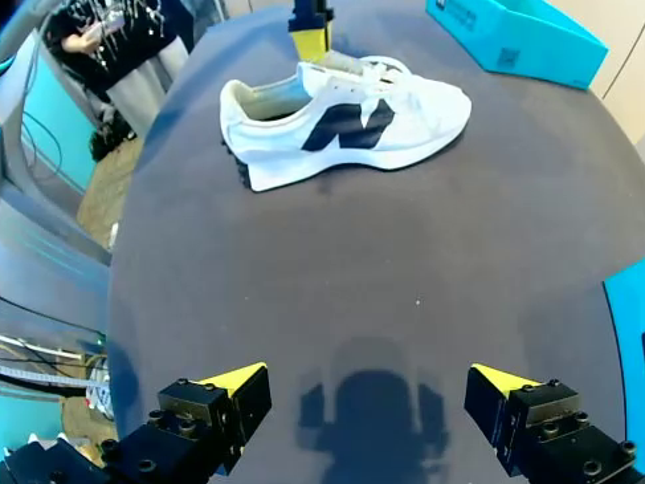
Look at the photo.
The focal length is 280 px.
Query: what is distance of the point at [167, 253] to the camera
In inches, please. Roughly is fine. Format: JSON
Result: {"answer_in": 12}
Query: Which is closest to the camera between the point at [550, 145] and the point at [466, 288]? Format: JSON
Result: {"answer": "point at [466, 288]"}
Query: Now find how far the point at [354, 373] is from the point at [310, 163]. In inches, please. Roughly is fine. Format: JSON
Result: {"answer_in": 9}
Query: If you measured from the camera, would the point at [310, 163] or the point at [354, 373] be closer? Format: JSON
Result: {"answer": "point at [354, 373]"}
